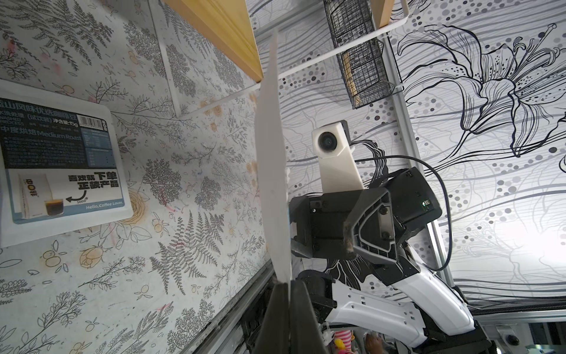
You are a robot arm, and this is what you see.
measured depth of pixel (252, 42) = 28.4 centimeters.
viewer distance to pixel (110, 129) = 22.9 centimeters.
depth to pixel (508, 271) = 56.0 centimeters.
